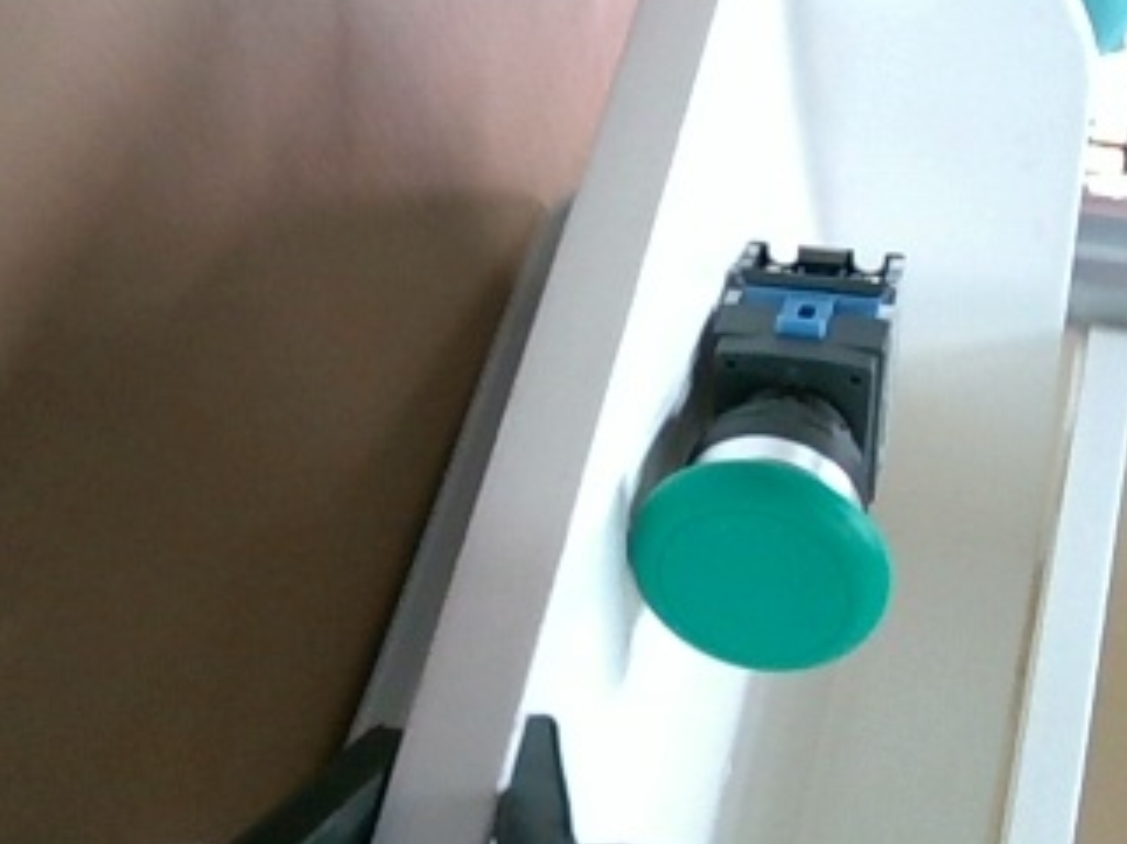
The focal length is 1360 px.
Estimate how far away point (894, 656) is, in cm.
30.1
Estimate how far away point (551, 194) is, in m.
0.38
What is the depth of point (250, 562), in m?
0.27
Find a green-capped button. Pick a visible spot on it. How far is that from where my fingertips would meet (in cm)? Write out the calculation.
Where the fingertips would meet: pixel (450, 791), depth ~ 16.4 cm
Green-capped button: pixel (761, 569), depth ~ 19.5 cm
Forward = object depth - fingertip depth = 19.5 - 16.4 = 3.1 cm
Right of the fingertips ~ 4.3 cm
Down from the fingertips ~ -2.0 cm
Distance = sqrt(forward**2 + right**2 + down**2) = sqrt(3.1**2 + 4.3**2 + (-2.0)**2) = 5.7 cm
